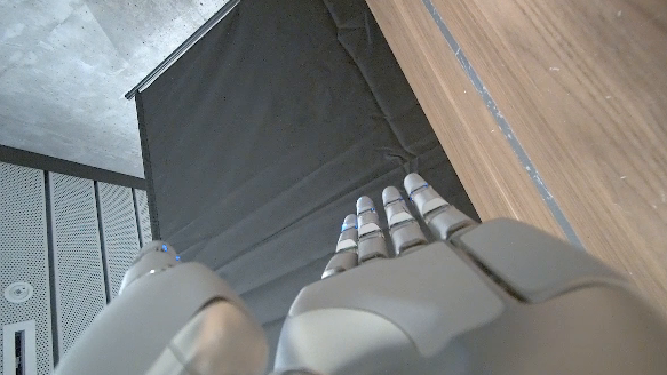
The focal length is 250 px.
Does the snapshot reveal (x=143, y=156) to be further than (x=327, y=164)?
Yes

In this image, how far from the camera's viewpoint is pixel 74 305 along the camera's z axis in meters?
0.97

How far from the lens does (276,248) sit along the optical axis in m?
0.60

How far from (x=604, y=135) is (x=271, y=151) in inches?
24.10

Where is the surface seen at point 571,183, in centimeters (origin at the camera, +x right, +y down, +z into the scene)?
(20.9, -0.3, 22.6)

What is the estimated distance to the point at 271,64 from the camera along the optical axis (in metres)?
0.75

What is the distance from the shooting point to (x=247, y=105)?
29.25 inches

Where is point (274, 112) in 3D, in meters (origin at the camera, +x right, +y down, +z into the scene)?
(-0.164, -0.188, 0.706)

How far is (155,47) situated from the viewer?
94.4 cm

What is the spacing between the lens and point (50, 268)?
3.184ft

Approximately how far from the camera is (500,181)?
14.09 inches

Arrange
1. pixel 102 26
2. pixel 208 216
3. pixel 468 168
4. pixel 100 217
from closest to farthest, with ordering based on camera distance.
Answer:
1. pixel 468 168
2. pixel 208 216
3. pixel 102 26
4. pixel 100 217

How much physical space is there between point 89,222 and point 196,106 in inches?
33.03

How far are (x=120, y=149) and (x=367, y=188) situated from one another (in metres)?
1.35

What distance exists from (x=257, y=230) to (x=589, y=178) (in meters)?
0.59

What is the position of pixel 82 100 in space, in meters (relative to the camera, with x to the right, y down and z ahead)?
(-0.981, -0.313, 1.002)

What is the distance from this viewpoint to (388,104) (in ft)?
1.98

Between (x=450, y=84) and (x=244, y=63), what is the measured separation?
63.5 cm

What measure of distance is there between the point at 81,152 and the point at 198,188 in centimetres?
93.5

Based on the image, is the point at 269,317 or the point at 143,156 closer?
the point at 269,317

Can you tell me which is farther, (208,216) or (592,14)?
(208,216)

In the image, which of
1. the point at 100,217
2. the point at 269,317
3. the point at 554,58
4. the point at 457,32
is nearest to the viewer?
the point at 554,58

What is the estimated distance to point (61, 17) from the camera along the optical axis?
30.57 inches
